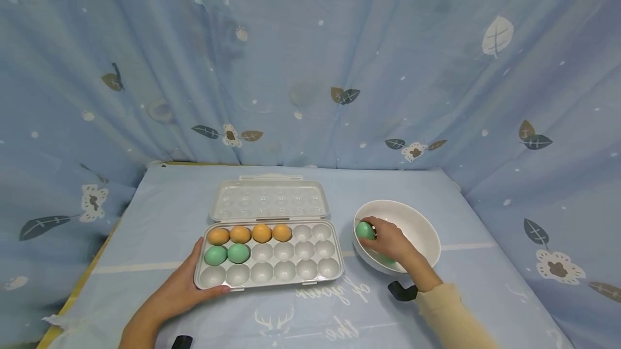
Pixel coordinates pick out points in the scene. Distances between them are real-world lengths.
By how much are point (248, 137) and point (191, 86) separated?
0.639ft

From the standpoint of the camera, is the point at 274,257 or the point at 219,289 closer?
the point at 219,289

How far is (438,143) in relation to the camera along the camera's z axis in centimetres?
76.7

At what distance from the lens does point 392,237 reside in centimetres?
48.9

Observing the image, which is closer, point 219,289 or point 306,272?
point 219,289

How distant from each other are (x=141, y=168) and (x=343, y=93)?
62.5cm

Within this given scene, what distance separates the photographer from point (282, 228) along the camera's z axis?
1.804ft

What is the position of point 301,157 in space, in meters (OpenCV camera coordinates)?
(-0.037, -0.063, 0.753)

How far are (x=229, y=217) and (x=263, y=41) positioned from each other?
0.441 m

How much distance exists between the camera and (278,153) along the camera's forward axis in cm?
72.2

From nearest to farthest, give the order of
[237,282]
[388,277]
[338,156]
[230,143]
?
[237,282] < [388,277] < [230,143] < [338,156]

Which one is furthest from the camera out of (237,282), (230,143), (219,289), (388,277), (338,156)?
(338,156)

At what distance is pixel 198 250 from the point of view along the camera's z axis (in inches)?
18.63

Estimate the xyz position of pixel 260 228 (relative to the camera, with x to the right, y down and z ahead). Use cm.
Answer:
(-12.3, 14.0, 53.7)

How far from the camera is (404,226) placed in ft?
1.937

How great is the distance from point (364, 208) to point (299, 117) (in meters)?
0.318

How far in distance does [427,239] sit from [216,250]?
0.503 metres

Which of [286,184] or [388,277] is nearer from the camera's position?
[388,277]

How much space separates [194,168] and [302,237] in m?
0.416

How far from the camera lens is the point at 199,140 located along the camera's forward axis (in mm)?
663

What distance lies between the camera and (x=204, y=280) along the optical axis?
46.1 centimetres

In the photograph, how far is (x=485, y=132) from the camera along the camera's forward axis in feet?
2.296

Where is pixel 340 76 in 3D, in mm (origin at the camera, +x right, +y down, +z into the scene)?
(64, -256, 535)
